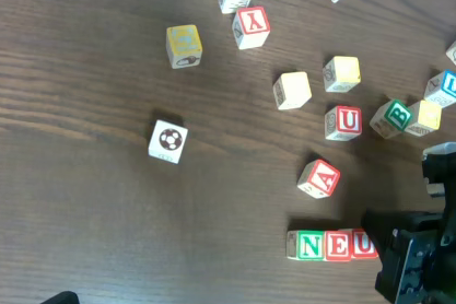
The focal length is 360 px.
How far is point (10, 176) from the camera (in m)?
0.328
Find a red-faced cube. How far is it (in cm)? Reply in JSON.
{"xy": [345, 117], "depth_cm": 38.9}
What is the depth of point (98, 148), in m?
0.351
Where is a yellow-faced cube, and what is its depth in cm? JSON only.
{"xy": [184, 45], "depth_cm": 35.5}
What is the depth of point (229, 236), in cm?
37.0
